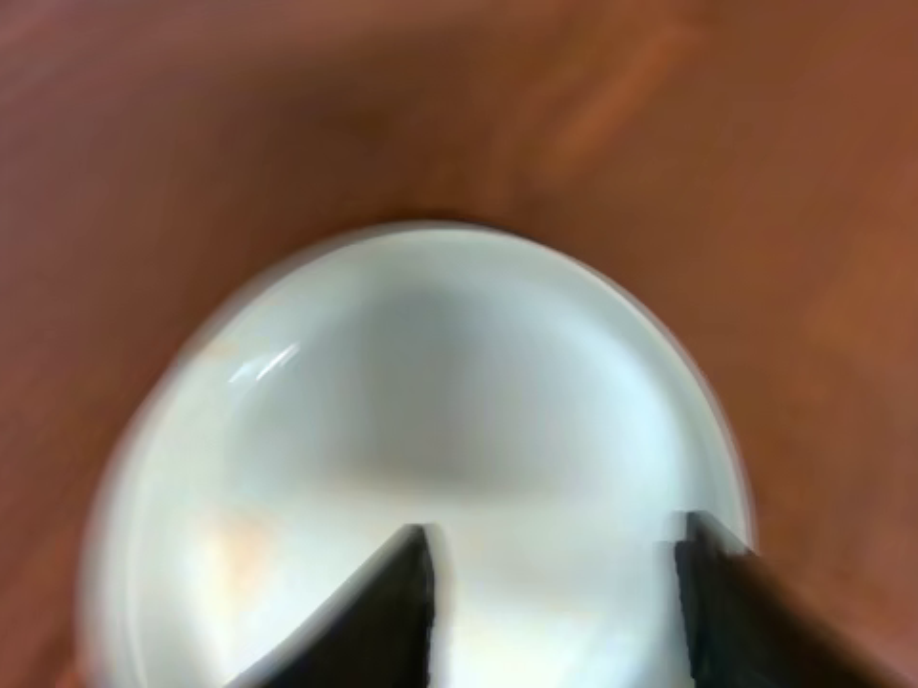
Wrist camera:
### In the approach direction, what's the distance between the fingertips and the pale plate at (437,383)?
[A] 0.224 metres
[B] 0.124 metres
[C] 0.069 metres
[B] 0.124 metres

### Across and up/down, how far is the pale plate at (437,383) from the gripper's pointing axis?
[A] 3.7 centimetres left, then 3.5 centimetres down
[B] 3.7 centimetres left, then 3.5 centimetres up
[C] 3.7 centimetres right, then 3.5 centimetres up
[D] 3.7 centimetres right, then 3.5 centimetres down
[A] 3.7 centimetres left, then 3.5 centimetres down

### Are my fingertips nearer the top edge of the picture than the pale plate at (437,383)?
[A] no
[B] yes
[A] no

